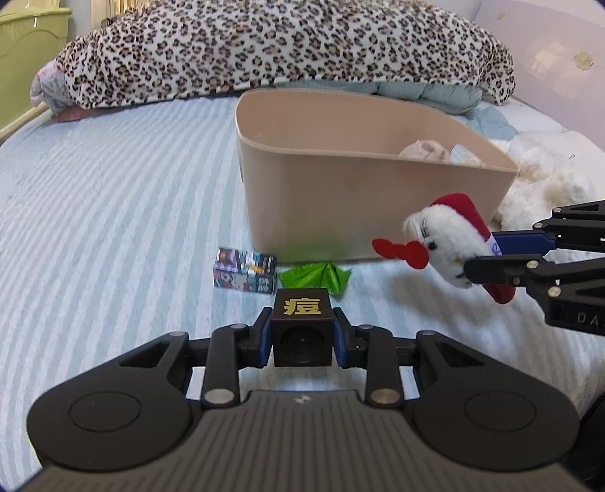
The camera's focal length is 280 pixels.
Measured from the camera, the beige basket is 21.4 centimetres away.
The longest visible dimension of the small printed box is 5.1 centimetres.
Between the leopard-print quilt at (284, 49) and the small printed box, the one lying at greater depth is the leopard-print quilt.
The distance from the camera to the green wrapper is 23.5 centimetres.
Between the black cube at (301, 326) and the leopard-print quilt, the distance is 67.3 centimetres.
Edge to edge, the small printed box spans 3.3 centimetres.
